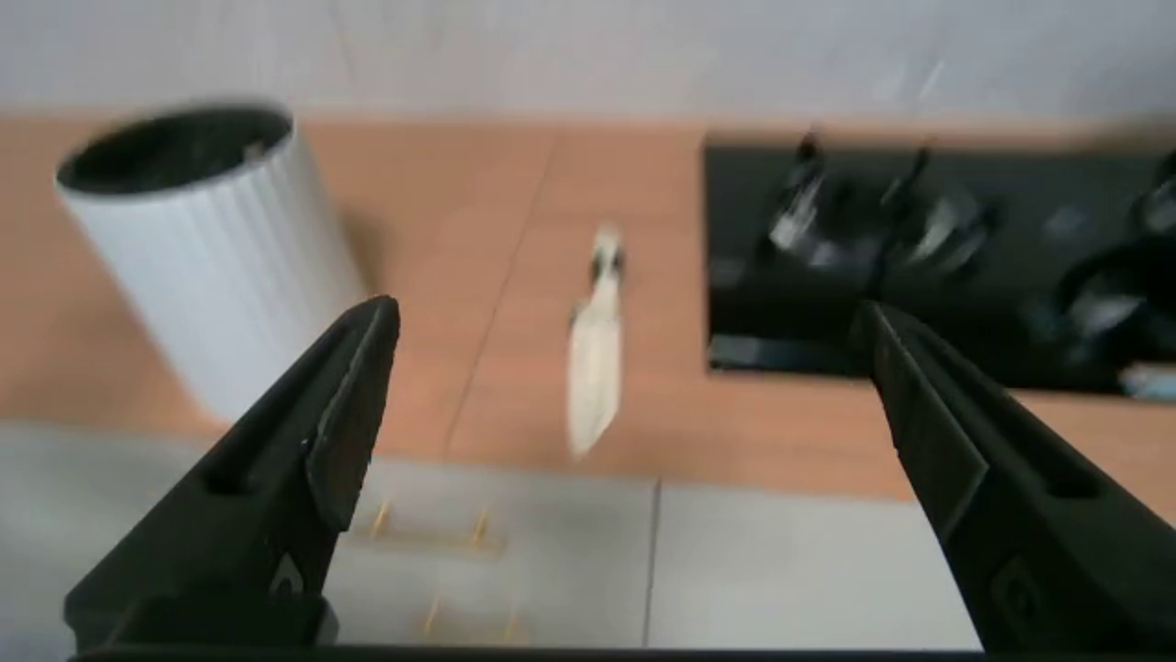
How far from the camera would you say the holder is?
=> 379 mm
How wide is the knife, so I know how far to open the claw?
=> 46 mm
